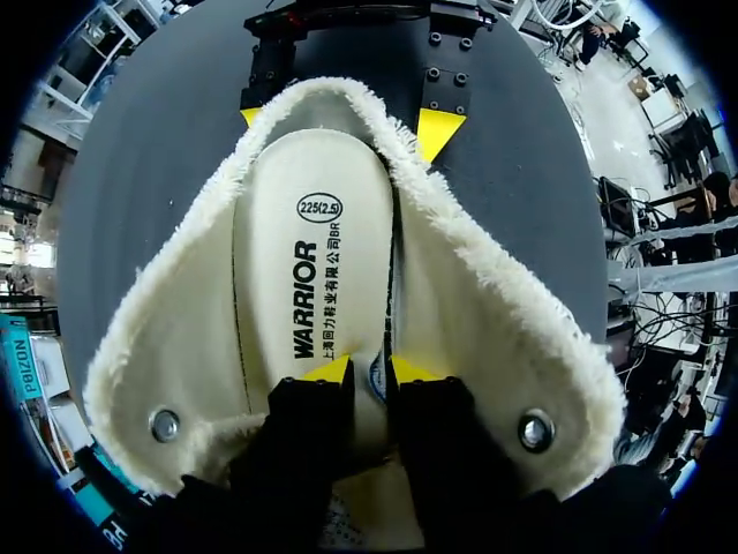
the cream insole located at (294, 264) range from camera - 3.4 inches.
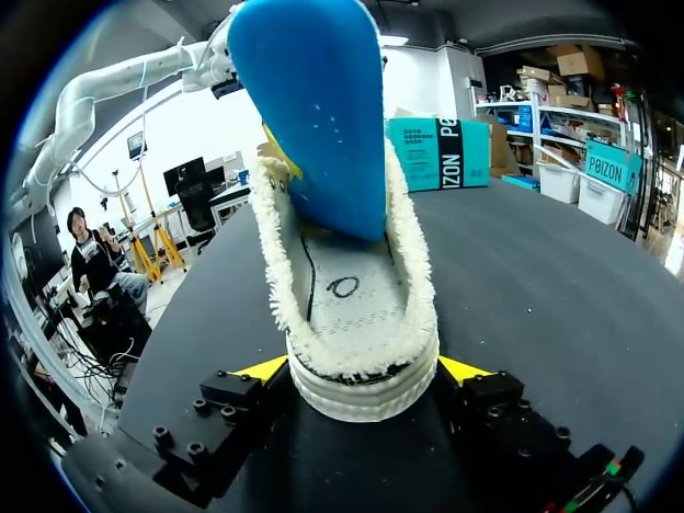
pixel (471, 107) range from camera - 102.7 inches.
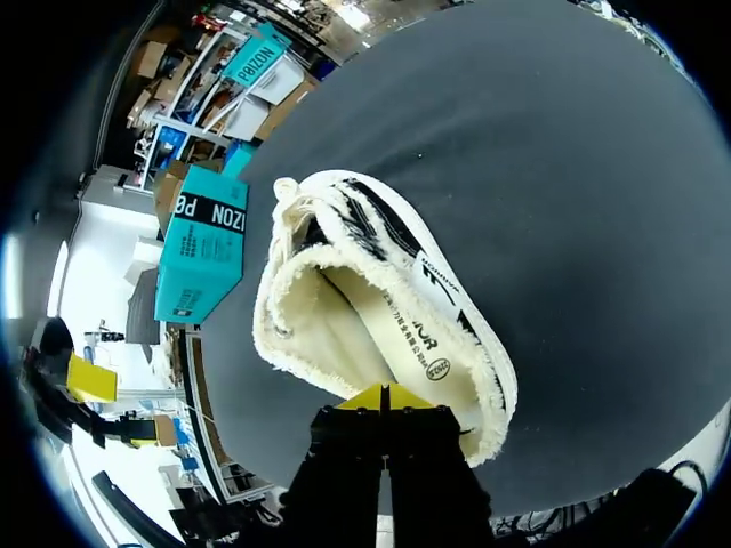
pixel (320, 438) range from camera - 2.6 inches.
